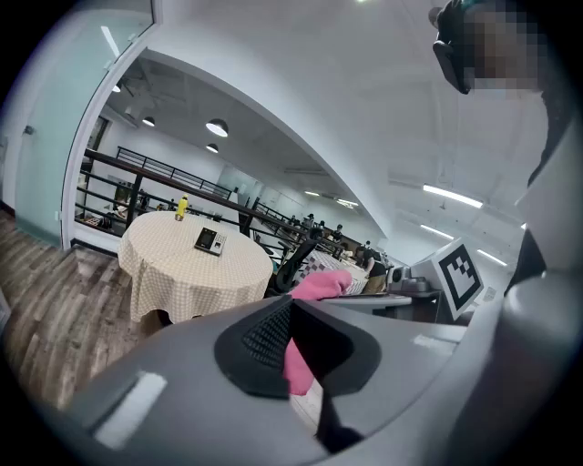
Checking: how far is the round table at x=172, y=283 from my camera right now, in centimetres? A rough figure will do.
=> About 44 centimetres.
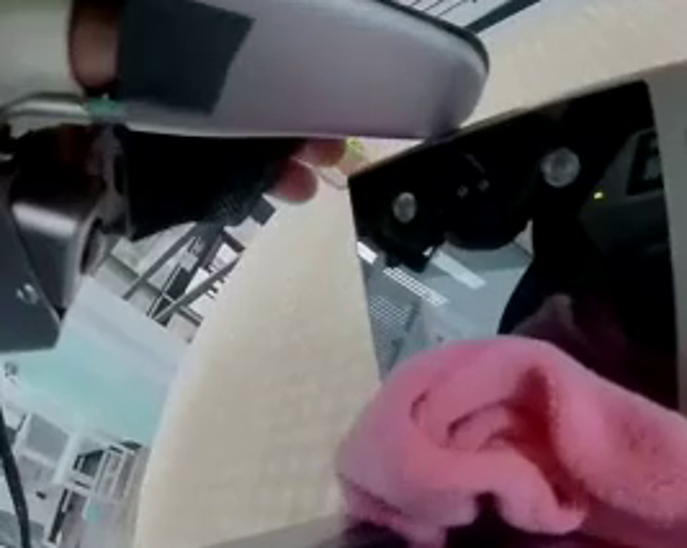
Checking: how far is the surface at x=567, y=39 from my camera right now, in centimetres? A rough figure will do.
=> About 38 centimetres.
